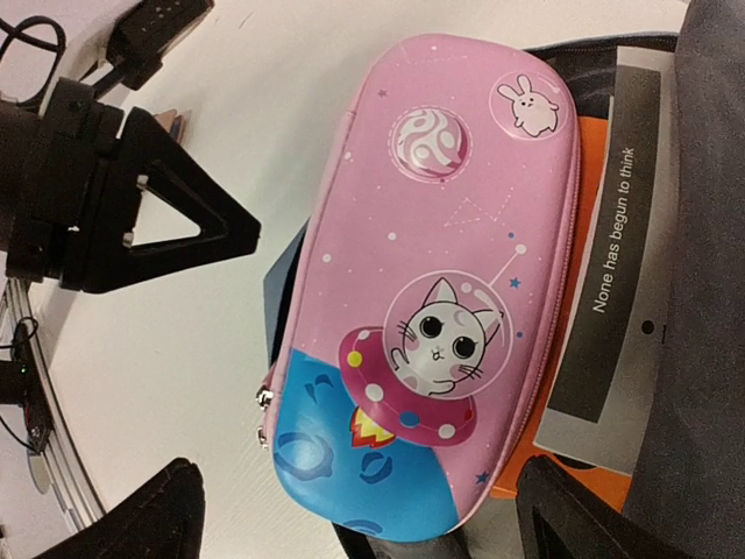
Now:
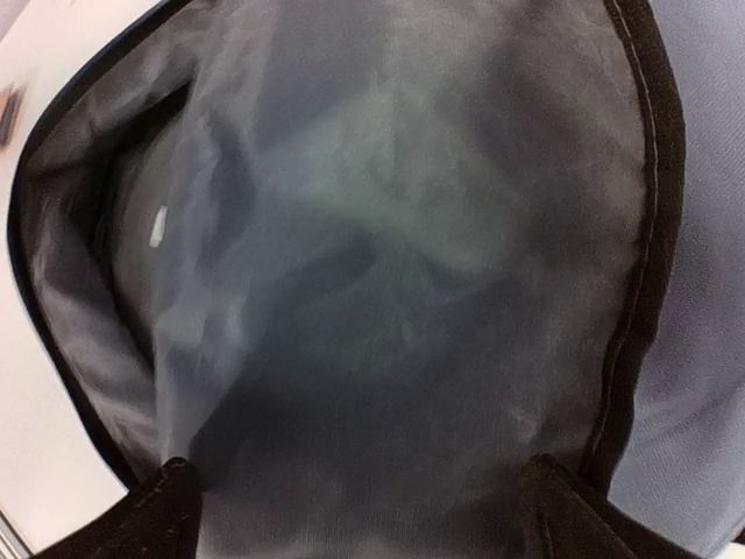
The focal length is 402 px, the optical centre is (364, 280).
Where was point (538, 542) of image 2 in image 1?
on the gripper
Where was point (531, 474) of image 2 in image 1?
on the gripper
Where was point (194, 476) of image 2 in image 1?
on the gripper
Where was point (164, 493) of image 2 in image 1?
on the gripper
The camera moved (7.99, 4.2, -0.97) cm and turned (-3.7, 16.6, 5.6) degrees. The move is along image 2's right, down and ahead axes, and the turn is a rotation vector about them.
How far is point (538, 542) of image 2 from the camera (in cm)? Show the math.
Same point in image 1: it moves with the camera, so can't triangulate
Depth by eye: about 8.2 cm
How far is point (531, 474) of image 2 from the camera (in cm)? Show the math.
Same point in image 1: it moves with the camera, so can't triangulate
Depth by eye: about 9.1 cm
